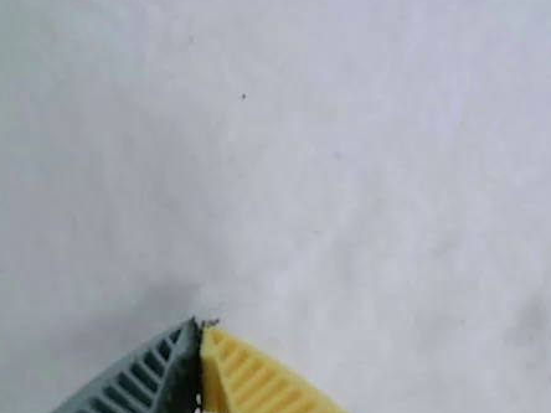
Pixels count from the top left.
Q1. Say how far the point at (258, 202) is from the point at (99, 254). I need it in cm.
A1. 4 cm

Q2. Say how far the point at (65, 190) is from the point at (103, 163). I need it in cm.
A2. 1 cm

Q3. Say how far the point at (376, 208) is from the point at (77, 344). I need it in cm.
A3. 8 cm

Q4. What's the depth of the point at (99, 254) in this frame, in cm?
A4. 13 cm

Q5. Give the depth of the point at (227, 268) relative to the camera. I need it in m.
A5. 0.14 m

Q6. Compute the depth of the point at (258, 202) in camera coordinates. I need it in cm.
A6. 14 cm

